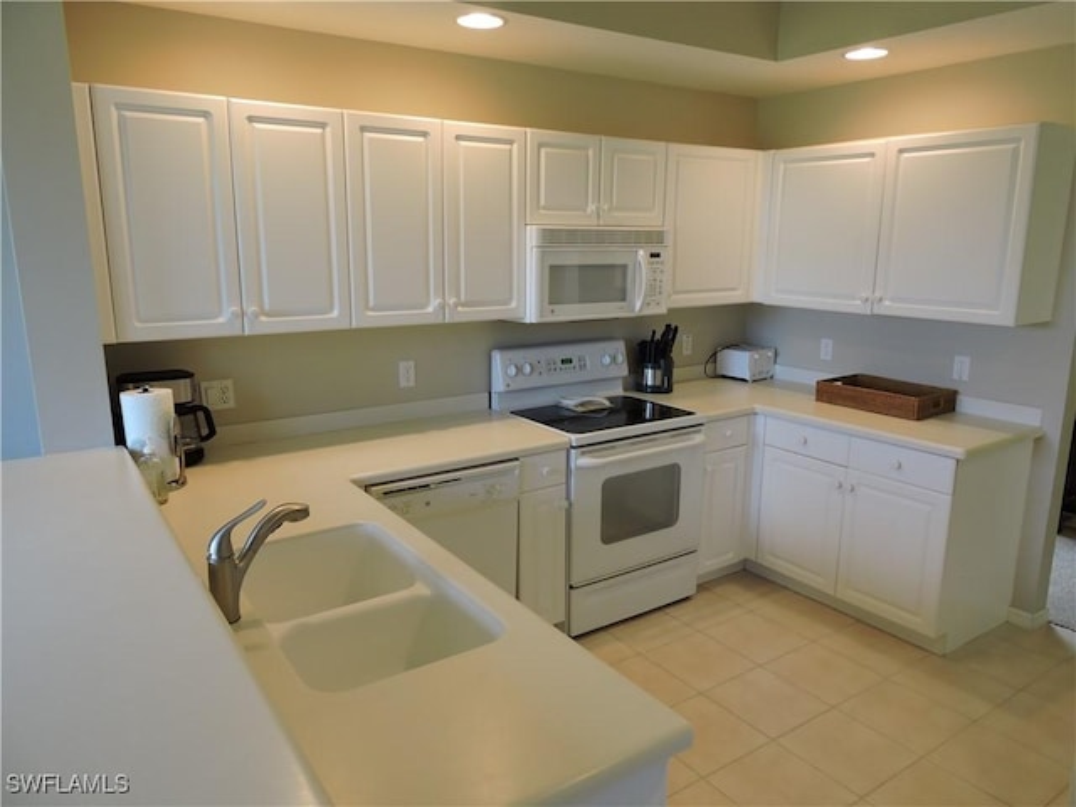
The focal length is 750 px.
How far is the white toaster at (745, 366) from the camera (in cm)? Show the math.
Opposite edges: (715, 360), (775, 366)
Physical size ≈ 33.3 cm
Size in the image = sqrt((775 - 715)^2 + (366 - 360)^2) = 60 px
Distance = focal length * physical size / size in the image = 750 * 33.3 / 60 = 416.2 cm
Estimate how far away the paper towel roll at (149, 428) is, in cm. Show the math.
Opposite edges: (154, 388), (166, 481)
Physical size ≈ 27.5 cm
Size in the image = sqrt((166 - 154)^2 + (481 - 388)^2) = 94 px
Distance = focal length * physical size / size in the image = 750 * 27.5 / 94 = 219.4 cm
